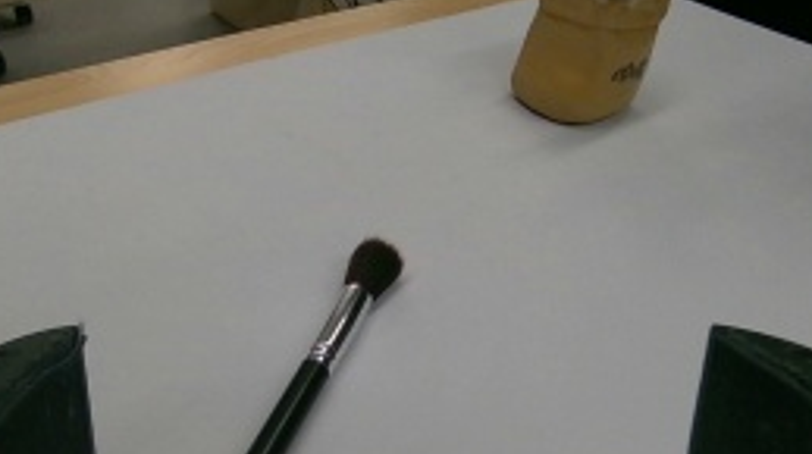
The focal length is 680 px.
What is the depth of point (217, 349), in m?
0.276
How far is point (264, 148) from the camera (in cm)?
39.1
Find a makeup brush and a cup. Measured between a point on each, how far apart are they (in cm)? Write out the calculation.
Makeup brush: pixel (377, 261), depth ≈ 29.7 cm
Cup: pixel (584, 57), depth ≈ 39.9 cm
Difference across the image ≈ 18.3 cm
Depth difference = 39.9 - 29.7 = 10.2 cm
Total distance = sqrt(difference across the image^2 + depth difference^2) = sqrt(18.3^2 + 10.2^2) = 21.0 cm
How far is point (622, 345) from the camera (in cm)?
28.7
